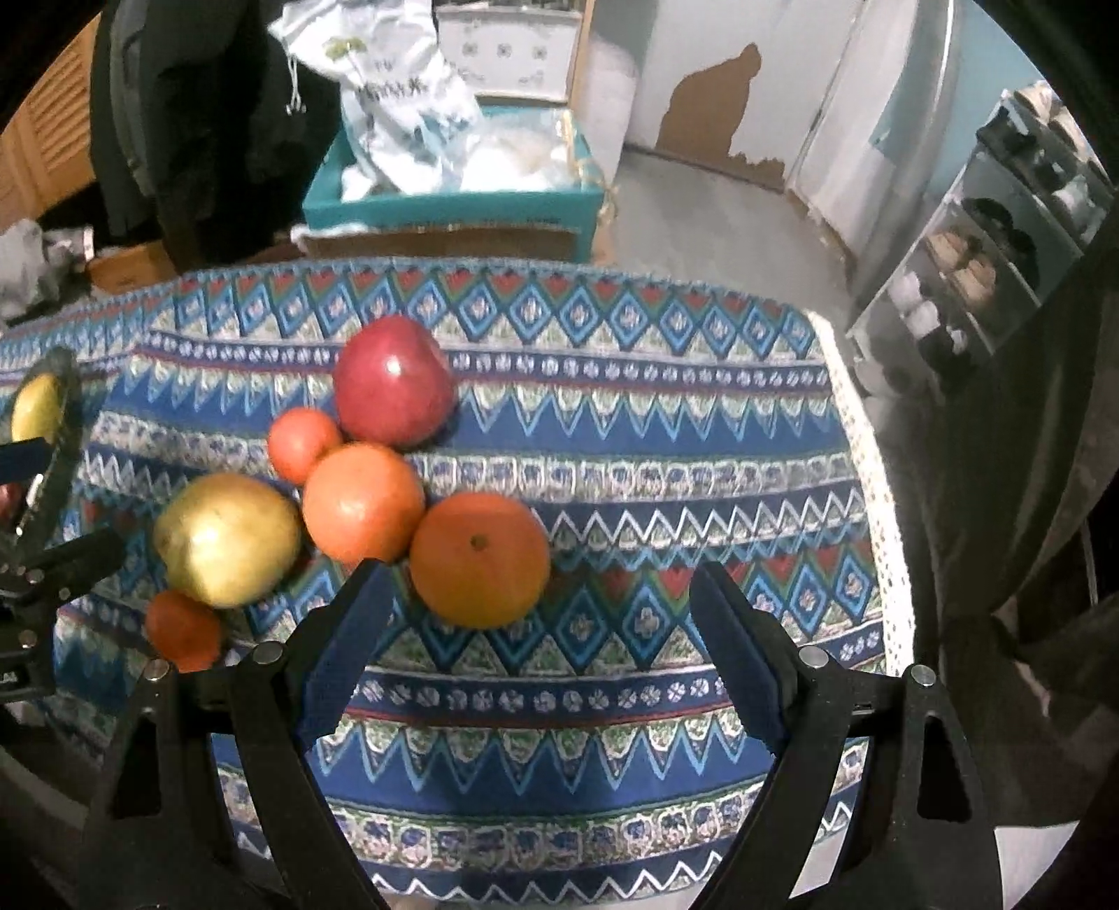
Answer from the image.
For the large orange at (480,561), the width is 2.5 in.
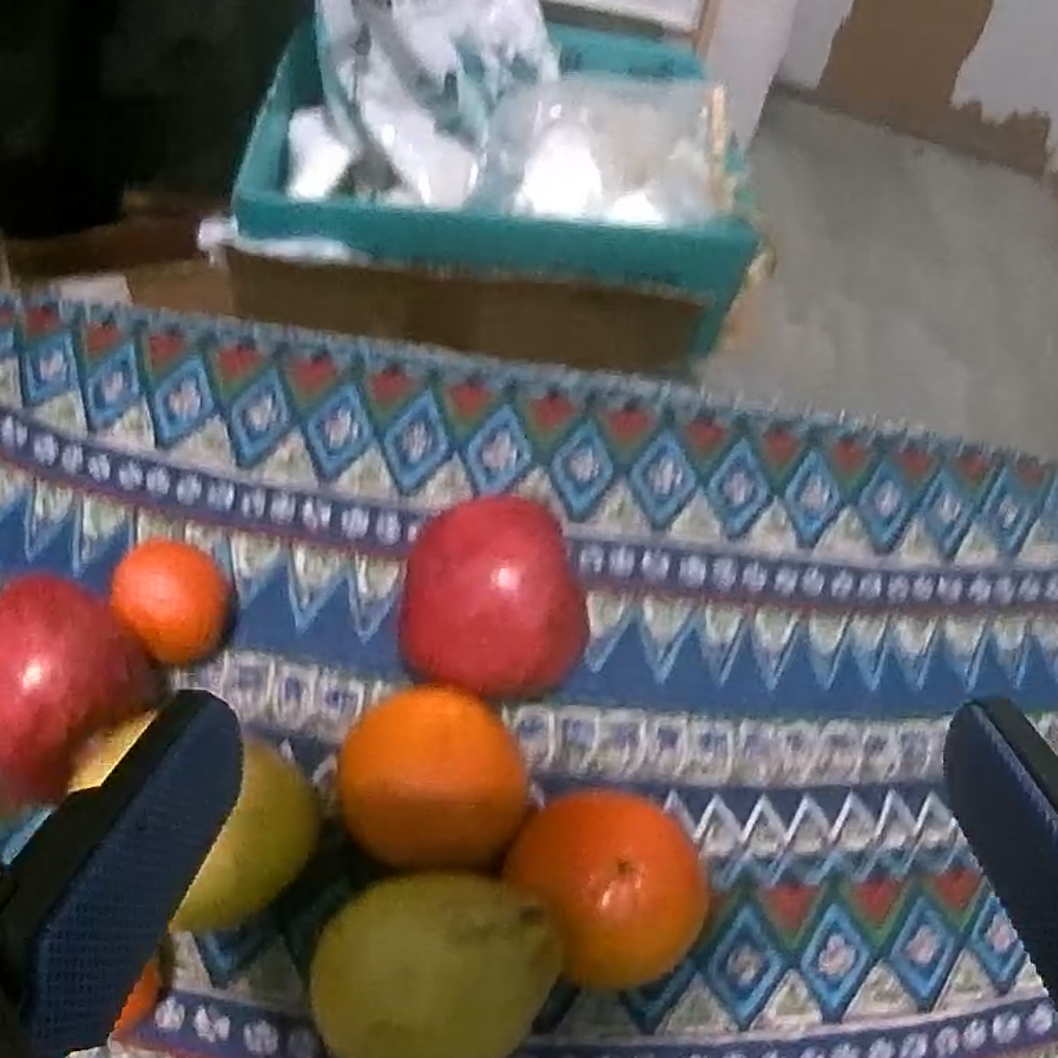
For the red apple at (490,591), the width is 2.3 in.
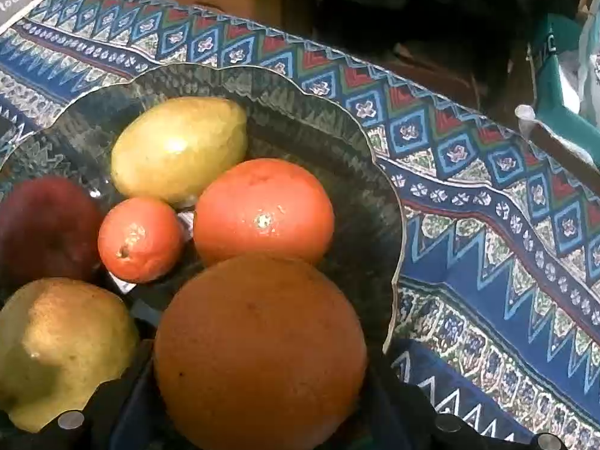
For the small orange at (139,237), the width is 1.7 in.
